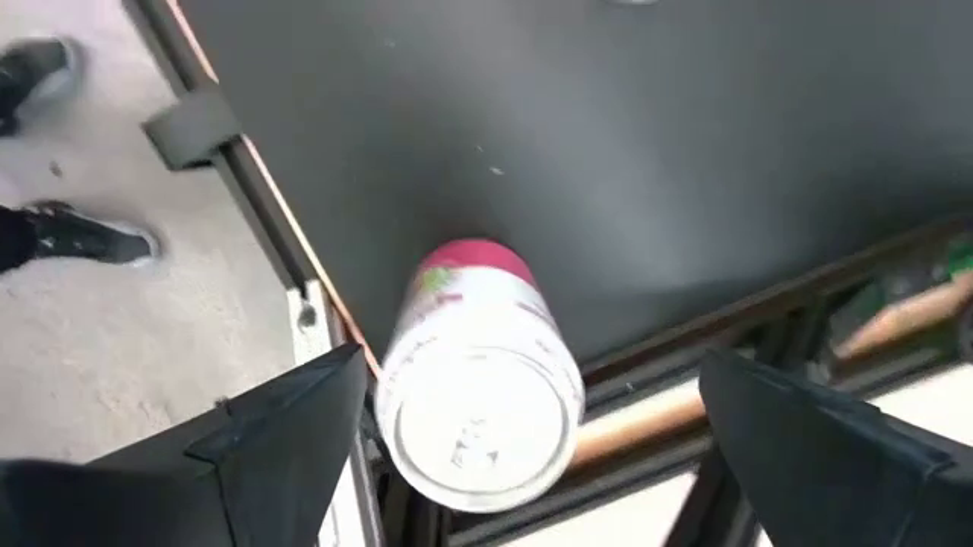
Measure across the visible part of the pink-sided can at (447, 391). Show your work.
True size ≈ 6.0 cm
Edge pixels: (379, 426), (560, 335)
Apparent size = sqrt((560 - 379)^2 + (426 - 335)^2) = 203 px
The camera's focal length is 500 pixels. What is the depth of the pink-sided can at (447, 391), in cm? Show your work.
Depth = focal length * true size / apparent size = 500 * 6.0 / 203 = 14.8 cm
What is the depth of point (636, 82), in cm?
23.4
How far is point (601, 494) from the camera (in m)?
0.281
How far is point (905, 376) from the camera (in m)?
0.266
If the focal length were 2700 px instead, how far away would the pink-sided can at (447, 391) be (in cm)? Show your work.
Depth = focal length * true size / apparent size = 2700 * 6.0 / 203 = 79.8 cm
